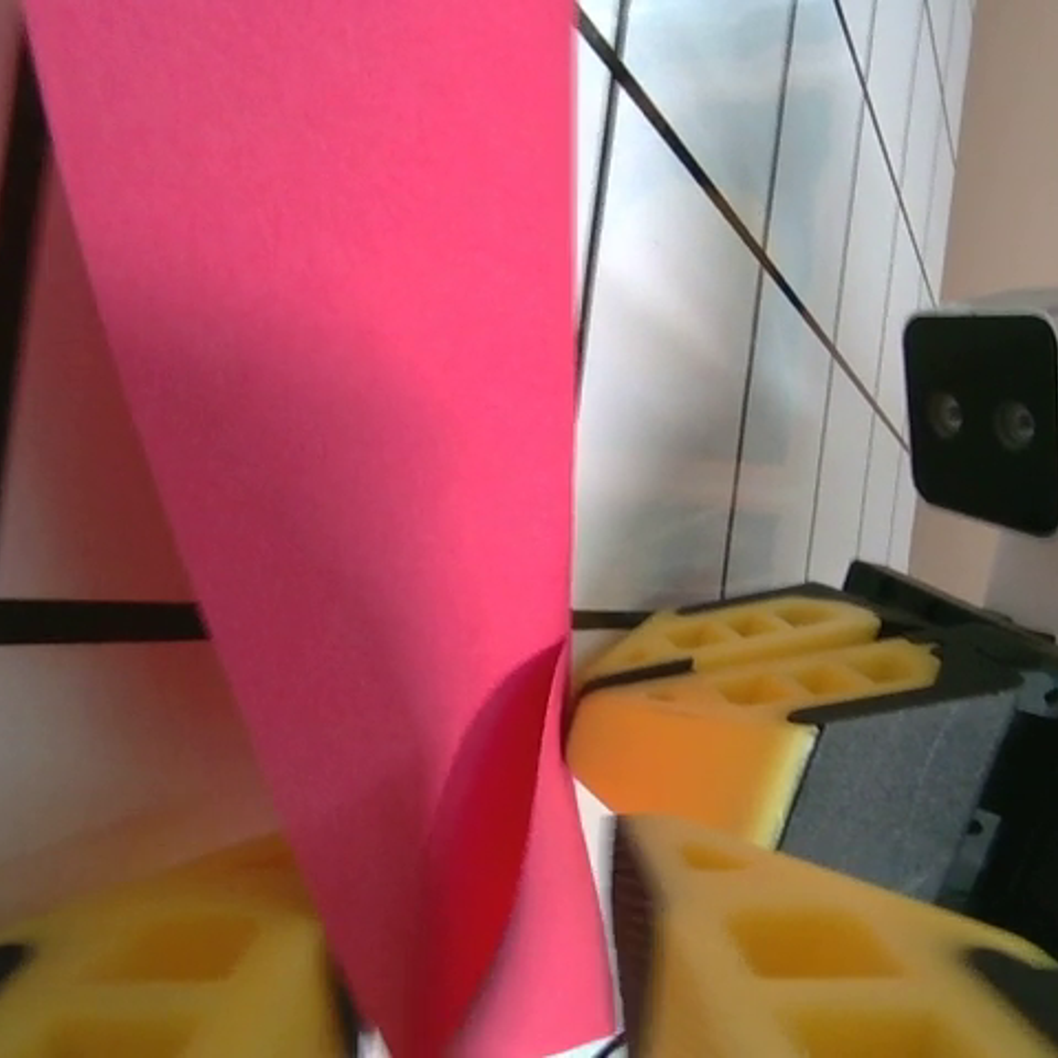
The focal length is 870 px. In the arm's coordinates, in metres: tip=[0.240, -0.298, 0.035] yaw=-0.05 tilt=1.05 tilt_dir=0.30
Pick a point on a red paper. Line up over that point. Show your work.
Red paper: at (320, 188)
Where the gripper would land: (311, 794)
Error right in the image ≈ -0.007 m
Error up in the image ≈ 0.069 m
Image right, in the arm's axes = (cos(yaw), sin(yaw)) = (cos(-0.05), sin(-0.05)) = (0.999, -0.050)
Image up, in the arm's axes = (-sin(yaw), cos(yaw)) = (0.050, 0.999)
Move = error right * image right + error up * image up = -0.007 * (0.999, -0.050) + 0.069 * (0.050, 0.999) = (-0.004, 0.069) m
Target = tip + move = (0.240, -0.298) + (-0.004, 0.069) = (0.236, -0.229) m
Distance to move = sqrt((-0.004)^2 + 0.069^2) = 0.069 m
Lined up before the move (within 0.02 m)? 0.069 >= 0.02, so no
